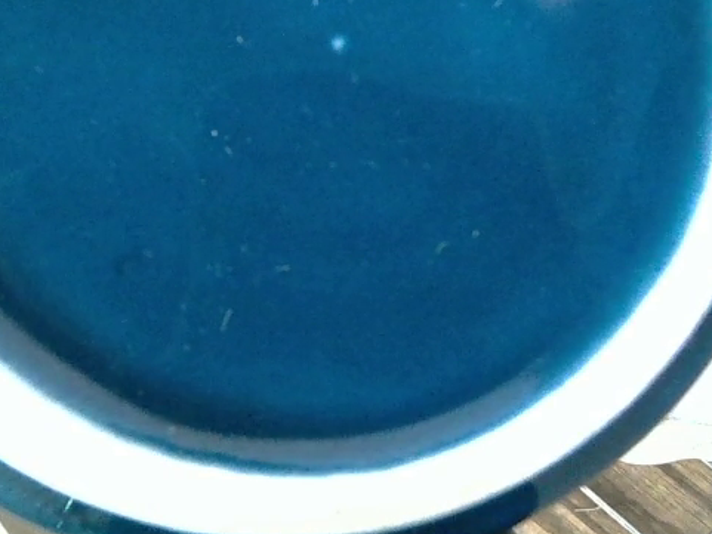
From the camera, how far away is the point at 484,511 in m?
0.055

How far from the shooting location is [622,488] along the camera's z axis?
0.655 ft

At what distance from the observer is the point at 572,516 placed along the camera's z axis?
202mm

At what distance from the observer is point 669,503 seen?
195 mm

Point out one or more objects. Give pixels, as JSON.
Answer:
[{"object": "mug", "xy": [323, 184]}]

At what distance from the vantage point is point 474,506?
0.181 feet

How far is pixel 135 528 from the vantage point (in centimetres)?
5.3

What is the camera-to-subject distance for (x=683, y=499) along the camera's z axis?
0.195m

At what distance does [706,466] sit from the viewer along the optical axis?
195 mm
